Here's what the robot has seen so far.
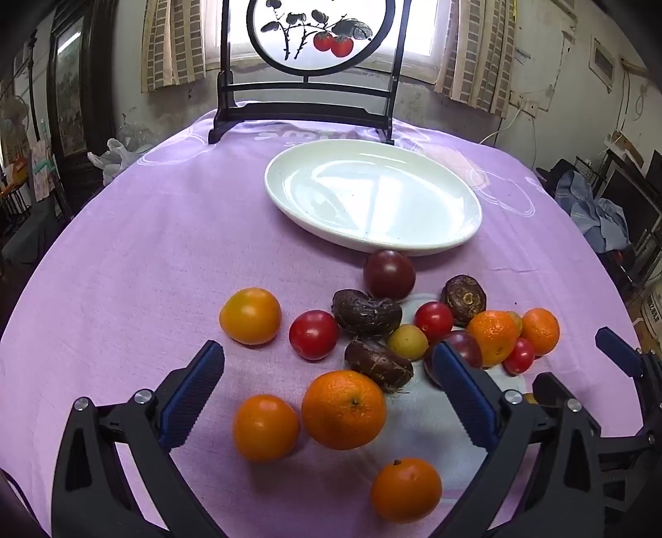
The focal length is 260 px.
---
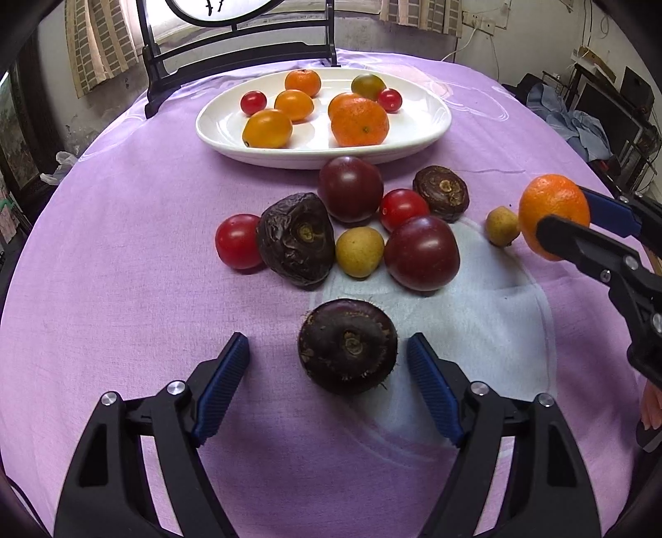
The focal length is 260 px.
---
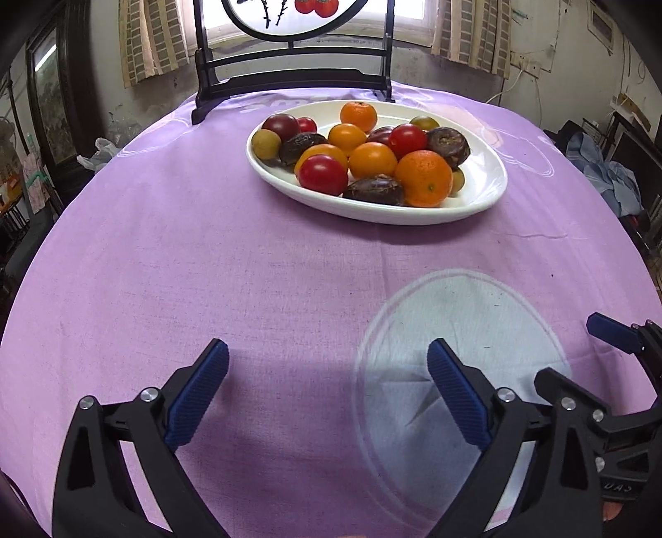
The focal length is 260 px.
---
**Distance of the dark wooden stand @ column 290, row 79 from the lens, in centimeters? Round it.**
Approx. 37 centimetres.

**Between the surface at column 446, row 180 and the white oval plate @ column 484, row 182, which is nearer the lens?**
The surface at column 446, row 180.

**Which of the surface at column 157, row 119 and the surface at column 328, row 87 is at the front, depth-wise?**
The surface at column 328, row 87.

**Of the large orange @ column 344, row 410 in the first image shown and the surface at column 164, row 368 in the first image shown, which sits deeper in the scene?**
The surface at column 164, row 368 in the first image shown.

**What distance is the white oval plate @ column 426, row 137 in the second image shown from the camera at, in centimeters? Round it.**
Approx. 16 centimetres.

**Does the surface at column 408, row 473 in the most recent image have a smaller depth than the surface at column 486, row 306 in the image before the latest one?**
Yes.

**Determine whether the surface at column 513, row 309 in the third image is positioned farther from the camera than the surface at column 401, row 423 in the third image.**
Yes.

